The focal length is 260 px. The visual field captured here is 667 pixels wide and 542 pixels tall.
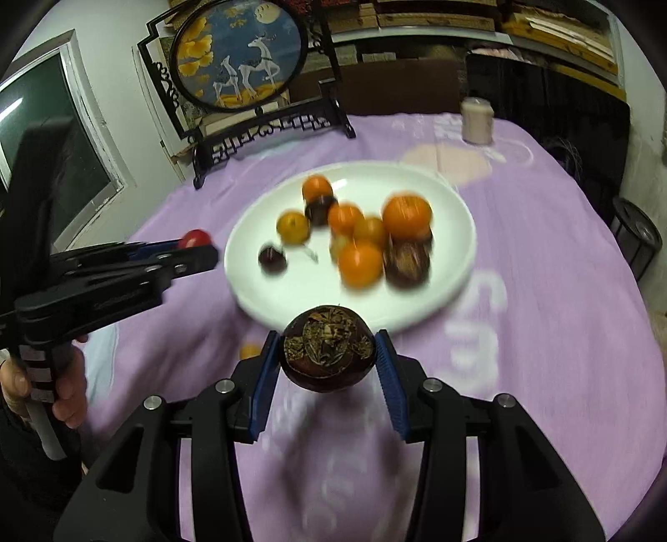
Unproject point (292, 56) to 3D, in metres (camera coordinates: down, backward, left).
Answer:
(-0.466, -0.406, 0.082)

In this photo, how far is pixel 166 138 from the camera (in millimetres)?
1129

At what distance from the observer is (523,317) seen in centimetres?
16.8

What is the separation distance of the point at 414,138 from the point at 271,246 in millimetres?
389

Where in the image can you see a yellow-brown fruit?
[249, 351]

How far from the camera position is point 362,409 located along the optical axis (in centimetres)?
16.1

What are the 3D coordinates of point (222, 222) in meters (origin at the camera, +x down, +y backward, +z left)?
(-0.075, -0.362, 0.164)

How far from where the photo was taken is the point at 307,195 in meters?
0.298

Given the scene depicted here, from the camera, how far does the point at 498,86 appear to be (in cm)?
183.3

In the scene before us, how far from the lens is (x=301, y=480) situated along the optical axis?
0.429 feet

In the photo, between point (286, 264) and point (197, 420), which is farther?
point (286, 264)

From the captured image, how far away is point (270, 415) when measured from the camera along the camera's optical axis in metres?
0.169

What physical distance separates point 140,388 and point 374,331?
9.68 inches

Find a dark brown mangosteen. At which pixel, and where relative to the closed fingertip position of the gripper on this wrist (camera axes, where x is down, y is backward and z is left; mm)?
(327,348), offset (-5, 28, 2)

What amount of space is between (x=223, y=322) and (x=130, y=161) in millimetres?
1368

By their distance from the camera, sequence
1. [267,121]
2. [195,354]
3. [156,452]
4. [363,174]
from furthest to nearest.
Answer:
[267,121] → [363,174] → [195,354] → [156,452]

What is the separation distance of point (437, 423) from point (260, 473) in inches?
5.99

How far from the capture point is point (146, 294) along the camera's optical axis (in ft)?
0.328

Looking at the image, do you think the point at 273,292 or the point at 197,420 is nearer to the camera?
the point at 197,420
